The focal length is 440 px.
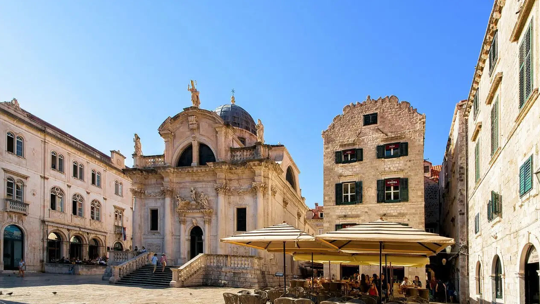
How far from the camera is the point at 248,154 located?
30.8 meters

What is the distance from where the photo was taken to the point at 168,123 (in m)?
32.4

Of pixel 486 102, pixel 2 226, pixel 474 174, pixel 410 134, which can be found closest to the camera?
pixel 486 102

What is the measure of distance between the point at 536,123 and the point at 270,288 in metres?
10.3

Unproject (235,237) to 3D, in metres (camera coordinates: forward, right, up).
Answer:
(14.23, -1.11, -2.77)

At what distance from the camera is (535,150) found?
29.6 feet

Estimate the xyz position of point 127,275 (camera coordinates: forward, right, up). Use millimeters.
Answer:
(26879, -8734, -7524)

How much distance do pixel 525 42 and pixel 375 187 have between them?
16.5 meters

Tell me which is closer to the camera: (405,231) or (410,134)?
(405,231)

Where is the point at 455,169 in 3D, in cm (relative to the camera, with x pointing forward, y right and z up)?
(2388, 1004, -95)

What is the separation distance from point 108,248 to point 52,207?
377 inches

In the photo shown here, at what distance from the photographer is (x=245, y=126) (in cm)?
4284

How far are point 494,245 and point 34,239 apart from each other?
3329 cm

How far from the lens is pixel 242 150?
30.9 metres

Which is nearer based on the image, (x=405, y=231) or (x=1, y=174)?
(x=405, y=231)

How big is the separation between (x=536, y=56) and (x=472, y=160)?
10.6 meters

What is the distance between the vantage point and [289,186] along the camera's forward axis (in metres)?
35.5

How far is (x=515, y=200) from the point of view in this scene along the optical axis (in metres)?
11.0

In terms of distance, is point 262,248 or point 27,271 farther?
point 27,271

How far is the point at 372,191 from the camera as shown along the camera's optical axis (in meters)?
26.1

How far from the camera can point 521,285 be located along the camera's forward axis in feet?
34.1

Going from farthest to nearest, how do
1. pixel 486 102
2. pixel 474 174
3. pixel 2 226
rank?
pixel 2 226, pixel 474 174, pixel 486 102

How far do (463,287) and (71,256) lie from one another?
3316cm
